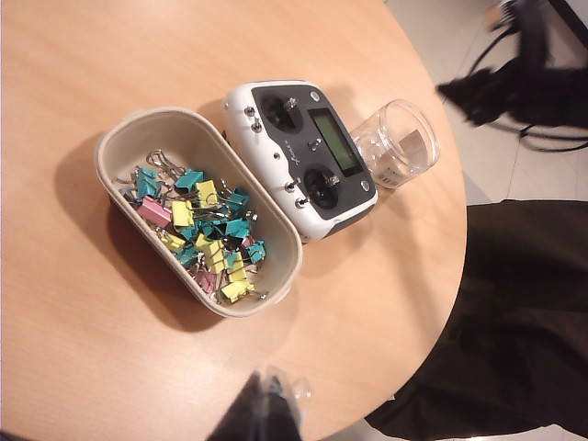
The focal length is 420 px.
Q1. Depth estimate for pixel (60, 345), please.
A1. 29.7 cm

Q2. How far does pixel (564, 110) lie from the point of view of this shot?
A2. 40.1 cm

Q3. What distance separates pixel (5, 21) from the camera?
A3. 35.7 cm

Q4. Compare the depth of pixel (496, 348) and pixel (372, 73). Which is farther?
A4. Pixel (496, 348)

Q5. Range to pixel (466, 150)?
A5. 232.8 cm

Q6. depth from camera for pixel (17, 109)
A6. 33.8 cm

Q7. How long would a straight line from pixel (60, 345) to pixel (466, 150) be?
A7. 235.4 cm

